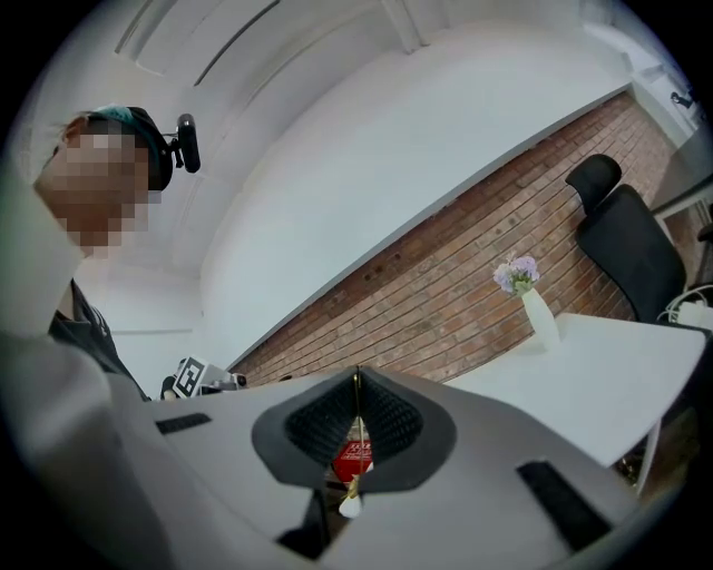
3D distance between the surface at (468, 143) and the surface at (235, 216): 2139 millimetres
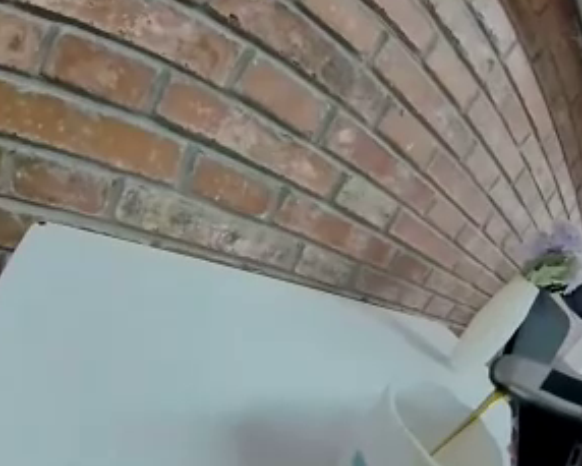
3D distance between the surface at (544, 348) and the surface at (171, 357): 1137 millimetres
